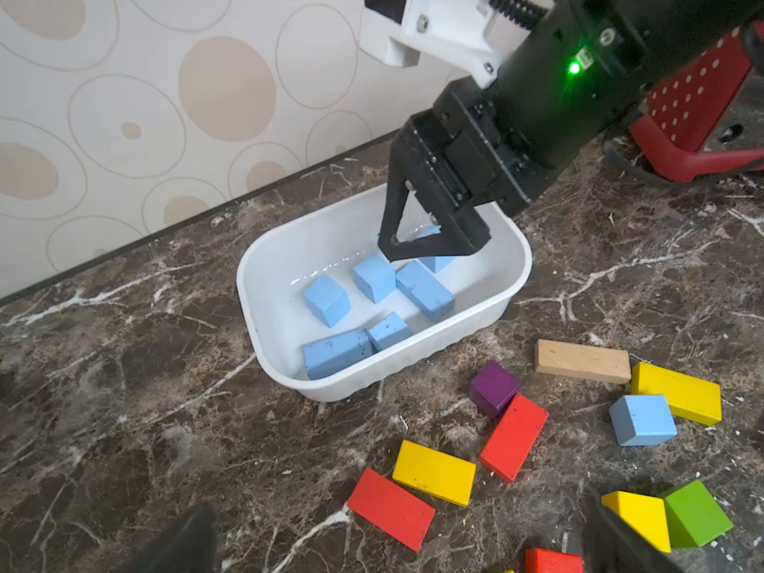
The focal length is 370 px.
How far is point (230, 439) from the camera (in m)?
0.32
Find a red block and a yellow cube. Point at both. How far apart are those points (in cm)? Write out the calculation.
Red block: pixel (380, 499), depth ≈ 27.5 cm
Yellow cube: pixel (427, 470), depth ≈ 28.3 cm
Offset across the image ≈ 4.0 cm
Depth offset = 28.3 - 27.5 = 0.8 cm
Straight-line distance = √(offset across the image² + depth offset²) = √(4.0² + 0.8²) = 4.1 cm
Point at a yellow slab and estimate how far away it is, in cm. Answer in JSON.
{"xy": [695, 396], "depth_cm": 29.6}
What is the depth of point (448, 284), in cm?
38.3
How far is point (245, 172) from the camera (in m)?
0.49
